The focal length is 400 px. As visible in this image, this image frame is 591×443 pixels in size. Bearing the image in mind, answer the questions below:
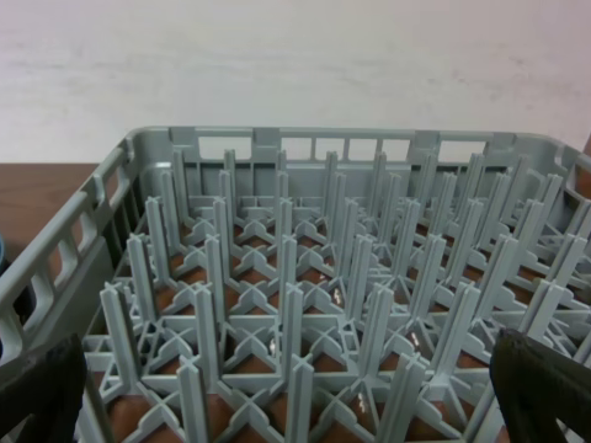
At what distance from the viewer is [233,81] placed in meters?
0.558

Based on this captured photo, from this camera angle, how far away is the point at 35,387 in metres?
0.070

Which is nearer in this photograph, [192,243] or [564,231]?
[192,243]

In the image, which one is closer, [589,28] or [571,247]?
[571,247]

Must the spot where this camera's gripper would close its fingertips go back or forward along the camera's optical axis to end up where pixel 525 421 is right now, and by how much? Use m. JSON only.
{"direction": "back", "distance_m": 0.023}

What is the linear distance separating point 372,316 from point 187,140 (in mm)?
284

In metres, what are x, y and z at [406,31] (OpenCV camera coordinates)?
(0.152, -0.259, 0.543)

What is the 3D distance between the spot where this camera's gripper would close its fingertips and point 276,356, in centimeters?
20.0

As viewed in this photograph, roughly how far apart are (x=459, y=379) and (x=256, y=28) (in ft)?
1.549

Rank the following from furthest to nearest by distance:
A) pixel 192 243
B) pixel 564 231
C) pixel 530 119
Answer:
pixel 530 119, pixel 564 231, pixel 192 243

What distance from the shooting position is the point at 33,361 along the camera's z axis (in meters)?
0.071

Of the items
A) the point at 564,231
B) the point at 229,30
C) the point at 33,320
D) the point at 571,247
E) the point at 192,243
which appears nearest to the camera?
the point at 33,320

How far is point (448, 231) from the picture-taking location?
457 mm

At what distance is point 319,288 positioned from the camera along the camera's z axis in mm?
338

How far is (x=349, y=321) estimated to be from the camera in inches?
12.37

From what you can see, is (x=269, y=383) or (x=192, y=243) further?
(x=192, y=243)

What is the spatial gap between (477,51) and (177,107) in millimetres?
432

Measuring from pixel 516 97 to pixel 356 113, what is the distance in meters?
0.243

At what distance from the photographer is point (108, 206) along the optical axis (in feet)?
1.148

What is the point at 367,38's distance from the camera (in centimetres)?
54.3

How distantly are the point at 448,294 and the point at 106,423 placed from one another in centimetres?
27.8

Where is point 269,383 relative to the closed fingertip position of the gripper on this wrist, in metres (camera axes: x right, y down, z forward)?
(-0.016, 0.073, 0.170)

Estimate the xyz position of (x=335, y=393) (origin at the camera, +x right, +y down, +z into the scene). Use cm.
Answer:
(2.7, 11.5, 26.8)

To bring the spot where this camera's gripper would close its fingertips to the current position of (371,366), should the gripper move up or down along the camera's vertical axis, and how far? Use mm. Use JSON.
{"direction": "down", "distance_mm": 62}

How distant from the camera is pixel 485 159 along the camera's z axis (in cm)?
47.8

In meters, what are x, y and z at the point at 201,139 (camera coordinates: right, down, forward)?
(-0.120, -0.104, 0.506)

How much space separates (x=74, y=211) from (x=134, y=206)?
12.4 centimetres
